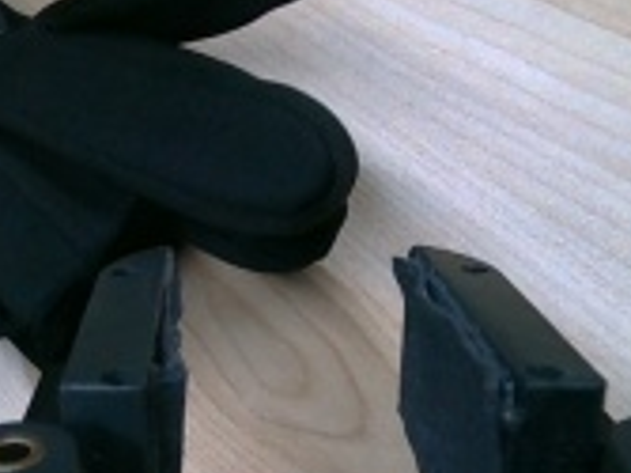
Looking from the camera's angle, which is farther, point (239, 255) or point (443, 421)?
point (239, 255)

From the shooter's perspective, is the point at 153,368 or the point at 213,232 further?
the point at 213,232

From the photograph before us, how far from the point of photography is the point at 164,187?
0.152 metres

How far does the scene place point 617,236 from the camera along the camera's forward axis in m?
0.163

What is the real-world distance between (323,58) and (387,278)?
0.060 m

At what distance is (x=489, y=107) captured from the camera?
0.181 m

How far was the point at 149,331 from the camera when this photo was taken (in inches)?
3.17

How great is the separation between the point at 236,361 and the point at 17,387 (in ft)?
0.165

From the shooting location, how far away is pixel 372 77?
19.2 centimetres

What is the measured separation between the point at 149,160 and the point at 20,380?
6.0 cm

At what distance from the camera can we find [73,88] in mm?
165

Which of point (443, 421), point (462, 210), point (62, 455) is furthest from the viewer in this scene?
point (462, 210)

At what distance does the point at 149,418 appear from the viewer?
0.071 meters

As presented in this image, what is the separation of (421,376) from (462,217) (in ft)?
0.268

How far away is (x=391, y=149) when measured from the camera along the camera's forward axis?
0.598 feet

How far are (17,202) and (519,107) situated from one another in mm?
106

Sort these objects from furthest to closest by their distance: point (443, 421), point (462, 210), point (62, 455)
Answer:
point (462, 210), point (443, 421), point (62, 455)

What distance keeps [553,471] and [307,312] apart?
0.320 feet

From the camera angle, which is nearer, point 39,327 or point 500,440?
point 500,440

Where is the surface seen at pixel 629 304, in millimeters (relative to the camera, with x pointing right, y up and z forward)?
(56, -13, 156)

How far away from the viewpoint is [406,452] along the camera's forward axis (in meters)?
0.152

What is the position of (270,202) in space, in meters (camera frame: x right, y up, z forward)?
(-0.009, 0.006, 0.147)

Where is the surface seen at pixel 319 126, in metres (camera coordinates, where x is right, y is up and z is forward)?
(0.000, 0.020, 0.156)
